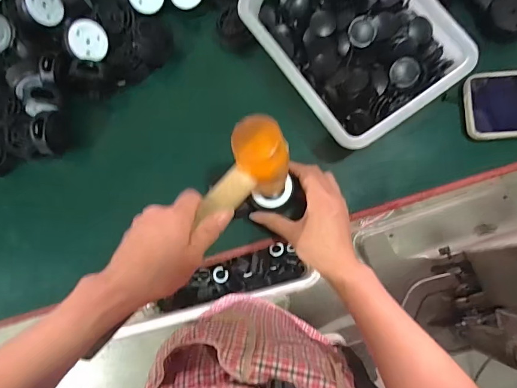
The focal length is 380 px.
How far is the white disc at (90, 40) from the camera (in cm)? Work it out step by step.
Opposite edges: (87, 18), (87, 61)
Actual size ~ 5.5 cm
Size in pixels = 61 - 18 = 43 px
Distance = focal length * actual size / size in pixels = 380 * 5.5 / 43 = 48.6 cm
